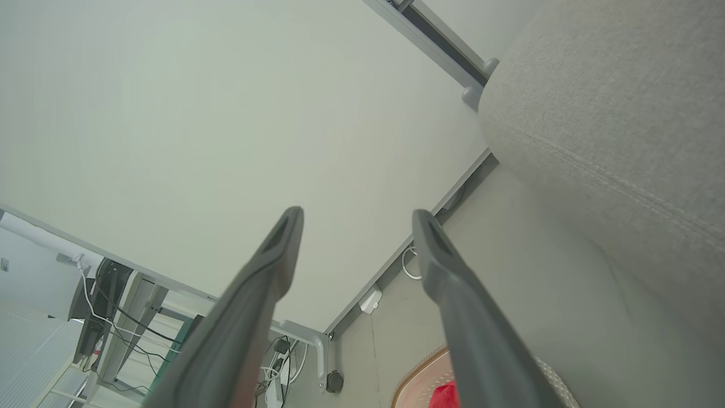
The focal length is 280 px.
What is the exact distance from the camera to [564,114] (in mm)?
246

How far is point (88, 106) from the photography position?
613 mm

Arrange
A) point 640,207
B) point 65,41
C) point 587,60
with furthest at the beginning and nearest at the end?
1. point 65,41
2. point 587,60
3. point 640,207

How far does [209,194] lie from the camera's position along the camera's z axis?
0.743 meters

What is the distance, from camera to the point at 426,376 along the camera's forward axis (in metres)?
0.495

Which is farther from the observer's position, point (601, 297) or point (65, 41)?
point (65, 41)

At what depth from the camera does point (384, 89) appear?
666 millimetres

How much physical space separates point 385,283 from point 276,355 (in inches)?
33.23

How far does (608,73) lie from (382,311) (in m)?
0.868

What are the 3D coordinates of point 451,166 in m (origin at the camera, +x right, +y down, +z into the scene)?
(0.253, -0.095, 0.778)

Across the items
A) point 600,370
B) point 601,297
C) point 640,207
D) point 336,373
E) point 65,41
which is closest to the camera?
point 640,207

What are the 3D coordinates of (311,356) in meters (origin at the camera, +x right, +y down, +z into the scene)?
(-0.217, 0.678, 1.188)

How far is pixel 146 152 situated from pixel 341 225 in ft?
1.777

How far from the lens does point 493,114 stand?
372 millimetres

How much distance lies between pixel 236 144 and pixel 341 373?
2.695 feet

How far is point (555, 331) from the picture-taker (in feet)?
1.554

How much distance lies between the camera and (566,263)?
0.514 meters

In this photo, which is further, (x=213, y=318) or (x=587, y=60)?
(x=587, y=60)

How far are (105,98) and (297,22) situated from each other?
0.481 meters

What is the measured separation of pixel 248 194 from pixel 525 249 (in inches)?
27.55

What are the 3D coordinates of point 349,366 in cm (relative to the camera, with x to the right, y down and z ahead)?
(-4.0, 56.4, 92.6)

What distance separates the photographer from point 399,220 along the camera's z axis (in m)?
0.839

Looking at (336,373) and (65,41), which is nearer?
(65,41)
